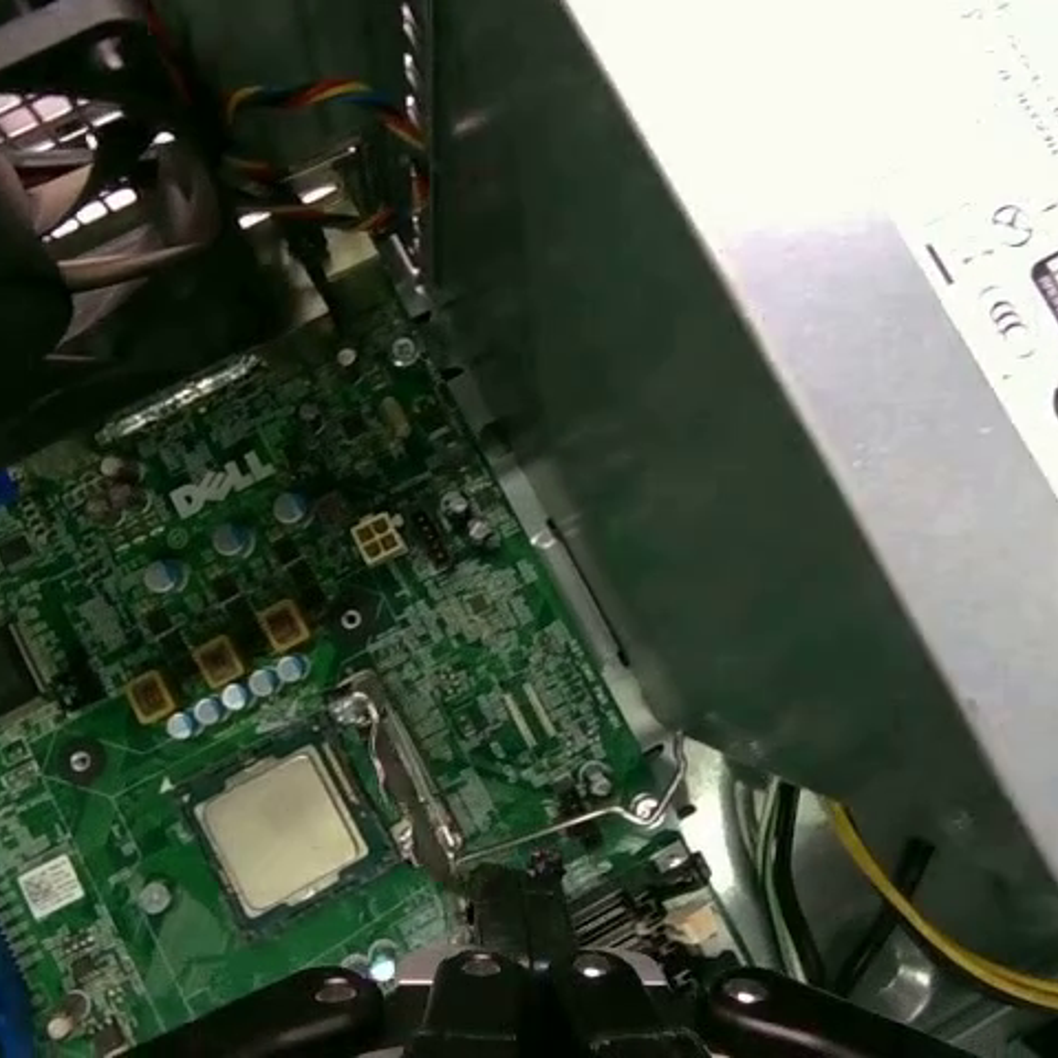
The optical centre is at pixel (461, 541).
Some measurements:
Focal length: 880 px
What translation vector, in m, points from the camera to the small square silvery cpu? Axes: x right, y up, z forward.

[-0.044, -0.071, 0.210]

